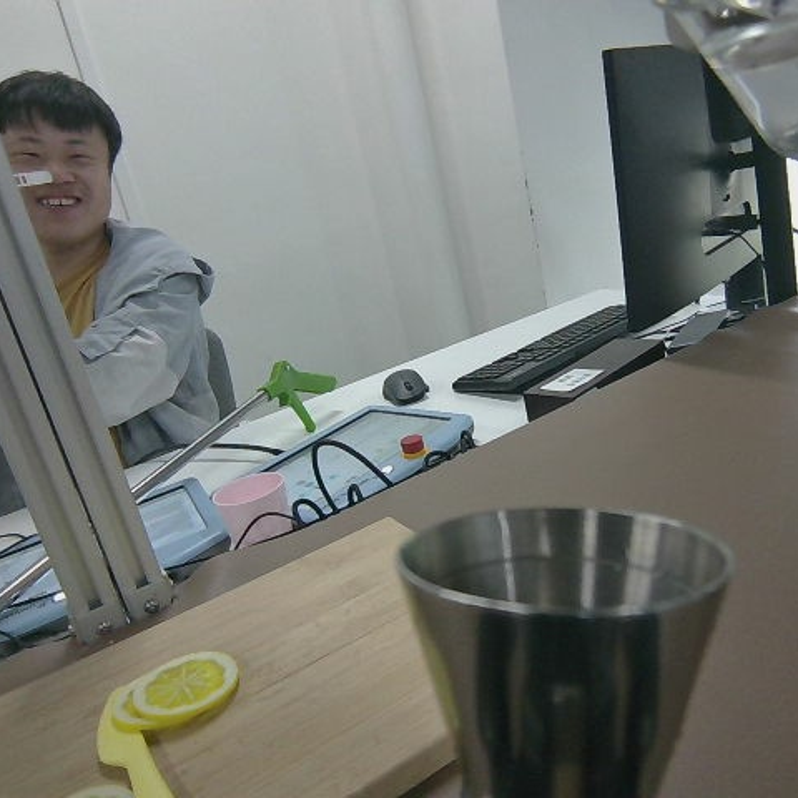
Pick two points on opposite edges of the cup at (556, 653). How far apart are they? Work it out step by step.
Real span ≈ 3.4 cm
Opposite edges: (424, 653), (702, 653)
Span in pixels = 702 − 424 = 278 px
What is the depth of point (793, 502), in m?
0.548
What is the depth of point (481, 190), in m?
2.435
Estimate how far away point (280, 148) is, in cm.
250.3
